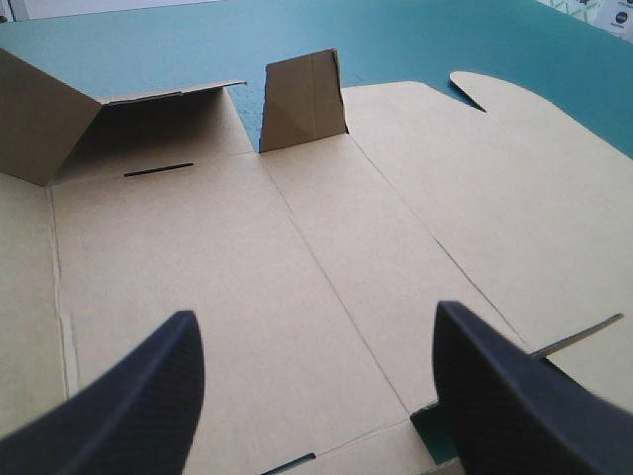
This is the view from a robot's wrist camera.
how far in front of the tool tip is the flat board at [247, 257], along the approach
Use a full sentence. The approach-axis offset between the TCP and the flat board at [247, 257] is 23.6 cm.
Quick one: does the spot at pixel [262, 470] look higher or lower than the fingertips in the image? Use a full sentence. The spot at pixel [262, 470] is lower in the image.
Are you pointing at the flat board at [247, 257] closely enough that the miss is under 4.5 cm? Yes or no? no
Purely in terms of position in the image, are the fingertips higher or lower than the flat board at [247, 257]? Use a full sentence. The fingertips are lower in the image.
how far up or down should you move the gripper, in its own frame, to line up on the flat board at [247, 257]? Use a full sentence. In gripper coordinates, the vertical correction needed to align with the flat board at [247, 257] is 9.2 cm down.
